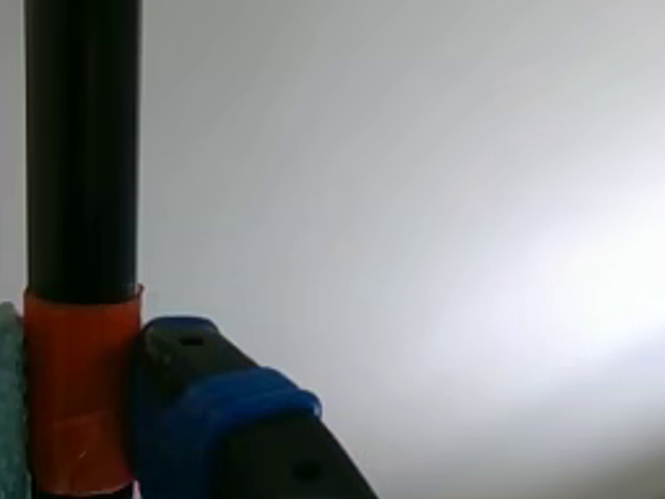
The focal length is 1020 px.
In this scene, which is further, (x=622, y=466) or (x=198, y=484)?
(x=622, y=466)

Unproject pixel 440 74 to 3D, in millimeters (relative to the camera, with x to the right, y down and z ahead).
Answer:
(142, -238, 1449)

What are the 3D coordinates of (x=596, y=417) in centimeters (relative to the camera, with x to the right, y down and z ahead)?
(51.1, 33.2, 207.5)

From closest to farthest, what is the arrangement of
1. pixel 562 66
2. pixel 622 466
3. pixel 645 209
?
1. pixel 562 66
2. pixel 645 209
3. pixel 622 466

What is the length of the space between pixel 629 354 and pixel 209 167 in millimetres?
838

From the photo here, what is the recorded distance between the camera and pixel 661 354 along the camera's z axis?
1.884 meters

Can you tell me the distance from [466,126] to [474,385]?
0.687 metres

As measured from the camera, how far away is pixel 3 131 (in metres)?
1.536

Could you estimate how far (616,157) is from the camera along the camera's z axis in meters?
1.543

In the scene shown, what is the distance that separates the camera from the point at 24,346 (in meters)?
0.116

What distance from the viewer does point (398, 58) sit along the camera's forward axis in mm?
1432

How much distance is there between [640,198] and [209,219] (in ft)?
2.198

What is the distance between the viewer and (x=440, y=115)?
1.505m

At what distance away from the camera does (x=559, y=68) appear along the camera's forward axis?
1430mm

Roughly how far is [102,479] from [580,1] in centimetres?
131.5

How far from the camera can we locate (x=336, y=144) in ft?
5.128

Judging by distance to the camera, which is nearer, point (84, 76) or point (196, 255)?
point (84, 76)

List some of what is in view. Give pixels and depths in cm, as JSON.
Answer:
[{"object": "rod", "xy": [87, 92], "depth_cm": 10.9}]
